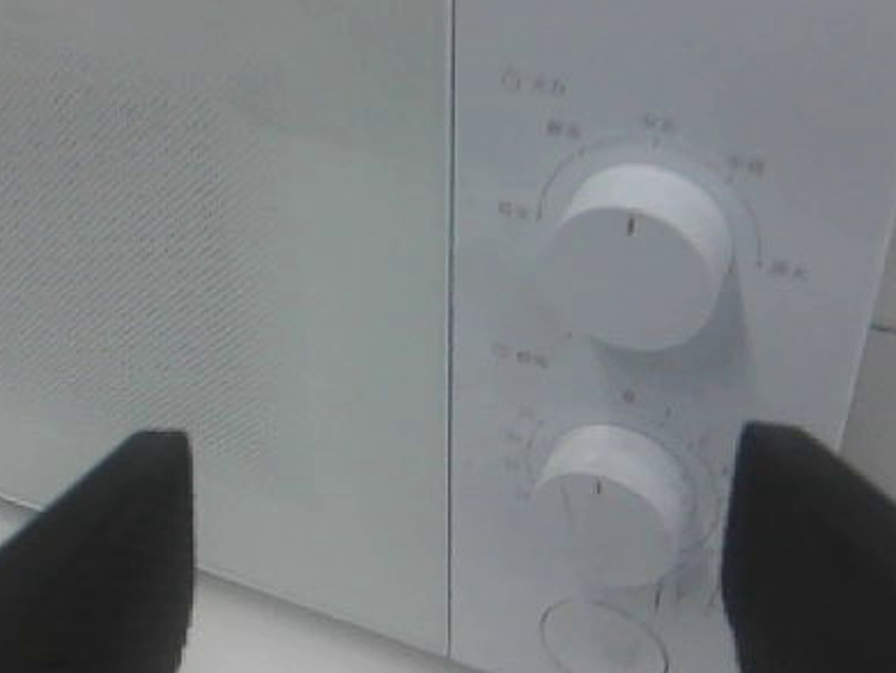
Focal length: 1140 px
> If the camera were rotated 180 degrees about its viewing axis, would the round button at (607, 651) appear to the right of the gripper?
No
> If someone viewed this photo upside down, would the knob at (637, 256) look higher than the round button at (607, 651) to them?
No
